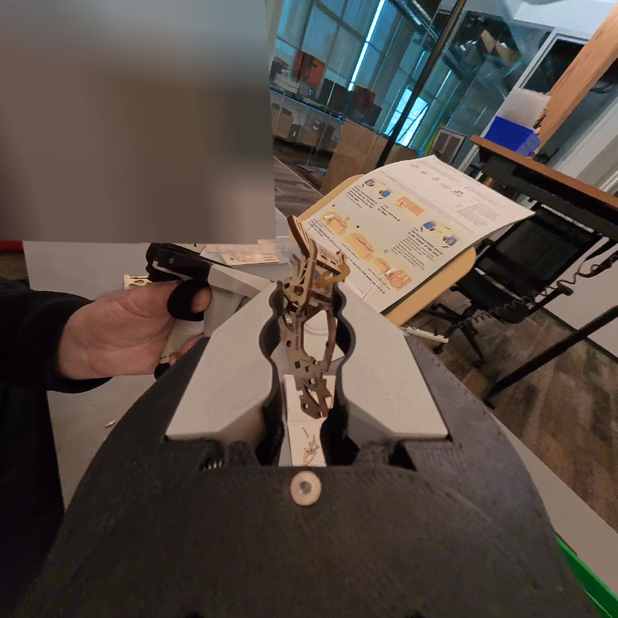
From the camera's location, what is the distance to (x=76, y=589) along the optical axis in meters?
0.038

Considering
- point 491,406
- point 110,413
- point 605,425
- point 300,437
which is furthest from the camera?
point 605,425

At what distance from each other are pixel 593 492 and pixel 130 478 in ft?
8.189

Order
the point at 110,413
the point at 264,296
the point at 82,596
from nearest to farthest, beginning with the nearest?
the point at 82,596, the point at 264,296, the point at 110,413

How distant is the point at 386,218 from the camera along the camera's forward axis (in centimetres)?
52.9

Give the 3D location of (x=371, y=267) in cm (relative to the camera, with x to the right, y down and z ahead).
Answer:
(12.0, -7.8, 49.5)

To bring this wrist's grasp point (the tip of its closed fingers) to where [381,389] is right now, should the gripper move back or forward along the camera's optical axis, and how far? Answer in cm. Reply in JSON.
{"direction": "back", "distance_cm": 7.8}

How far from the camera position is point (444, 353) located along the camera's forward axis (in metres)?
2.000

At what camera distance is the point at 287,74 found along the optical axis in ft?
14.661

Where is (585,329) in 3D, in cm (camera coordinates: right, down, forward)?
(159.3, 11.8, 149.1)

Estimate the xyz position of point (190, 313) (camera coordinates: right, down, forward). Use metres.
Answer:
(-0.093, 0.003, 0.204)

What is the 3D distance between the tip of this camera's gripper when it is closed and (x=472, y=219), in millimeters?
488

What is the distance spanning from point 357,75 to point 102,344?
6.606 meters

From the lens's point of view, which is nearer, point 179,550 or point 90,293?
point 179,550

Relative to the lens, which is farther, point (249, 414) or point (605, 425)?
point (605, 425)

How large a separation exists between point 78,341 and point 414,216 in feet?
1.772

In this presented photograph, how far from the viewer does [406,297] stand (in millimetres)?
457

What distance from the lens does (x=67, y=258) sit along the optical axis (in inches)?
20.20

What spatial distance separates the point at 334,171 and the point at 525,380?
3179 mm

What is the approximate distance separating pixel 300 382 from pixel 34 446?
1.170ft

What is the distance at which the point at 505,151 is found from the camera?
131.0cm

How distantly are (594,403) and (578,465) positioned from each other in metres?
1.091

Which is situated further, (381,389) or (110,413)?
(110,413)

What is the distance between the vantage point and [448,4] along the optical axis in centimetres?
345.6

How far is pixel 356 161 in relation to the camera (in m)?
3.267

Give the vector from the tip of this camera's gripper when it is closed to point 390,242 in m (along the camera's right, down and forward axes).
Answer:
(0.158, -0.115, 0.353)

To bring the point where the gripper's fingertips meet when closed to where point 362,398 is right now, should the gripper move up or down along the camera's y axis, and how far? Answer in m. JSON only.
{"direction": "down", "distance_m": 0.040}
